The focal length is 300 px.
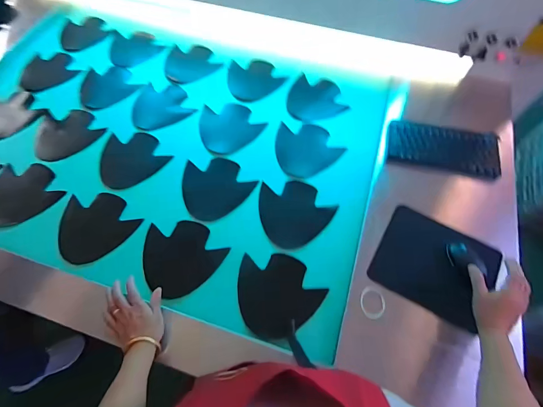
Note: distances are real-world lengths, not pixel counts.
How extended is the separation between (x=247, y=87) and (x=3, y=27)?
0.965 m

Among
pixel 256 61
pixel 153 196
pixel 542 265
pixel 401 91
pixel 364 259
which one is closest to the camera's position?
pixel 364 259

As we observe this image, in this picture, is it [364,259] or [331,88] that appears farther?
[331,88]

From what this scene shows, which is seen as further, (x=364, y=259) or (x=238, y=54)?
(x=238, y=54)

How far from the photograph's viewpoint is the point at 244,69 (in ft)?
3.320

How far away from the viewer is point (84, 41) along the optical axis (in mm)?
1107

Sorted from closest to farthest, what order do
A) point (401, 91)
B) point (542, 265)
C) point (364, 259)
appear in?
1. point (364, 259)
2. point (401, 91)
3. point (542, 265)

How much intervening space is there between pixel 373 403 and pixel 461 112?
109.2 centimetres

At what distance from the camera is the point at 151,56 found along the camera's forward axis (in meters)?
1.047

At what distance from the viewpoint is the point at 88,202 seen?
30.71 inches

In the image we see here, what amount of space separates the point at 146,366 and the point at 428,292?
0.617 meters

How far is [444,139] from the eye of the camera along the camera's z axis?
81.3 centimetres

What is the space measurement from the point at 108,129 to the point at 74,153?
0.113 m

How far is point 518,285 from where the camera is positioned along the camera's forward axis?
563 mm

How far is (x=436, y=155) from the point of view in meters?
0.796

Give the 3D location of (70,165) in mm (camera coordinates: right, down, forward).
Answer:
(-545, -102, 825)

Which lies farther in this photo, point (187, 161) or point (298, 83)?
point (298, 83)

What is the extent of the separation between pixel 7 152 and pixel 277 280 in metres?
0.851

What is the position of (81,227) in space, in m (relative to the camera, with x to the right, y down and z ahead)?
(-0.465, 0.060, 0.744)

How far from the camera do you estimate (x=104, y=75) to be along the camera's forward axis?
99.9 centimetres

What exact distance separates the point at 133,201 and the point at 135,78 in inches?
18.30

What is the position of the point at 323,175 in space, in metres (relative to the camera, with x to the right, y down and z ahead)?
(0.140, -0.075, 0.818)

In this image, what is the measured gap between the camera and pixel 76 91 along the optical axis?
0.975m
